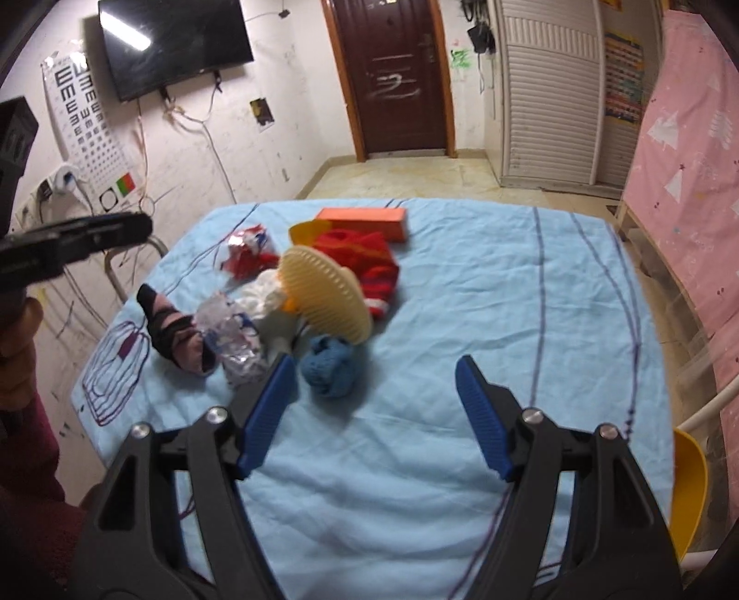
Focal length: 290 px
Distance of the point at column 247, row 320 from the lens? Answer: I'd say 0.163 m.
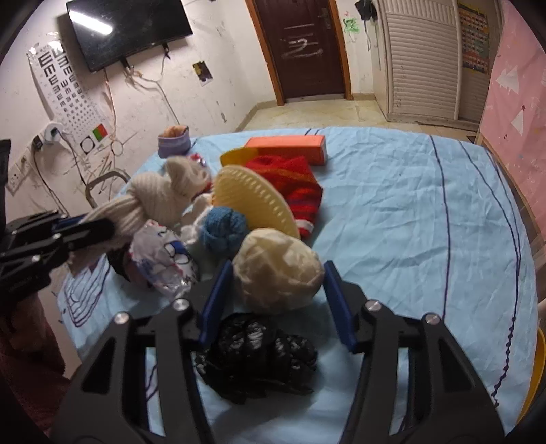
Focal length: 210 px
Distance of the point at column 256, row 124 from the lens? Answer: I'd say 2.109 m.
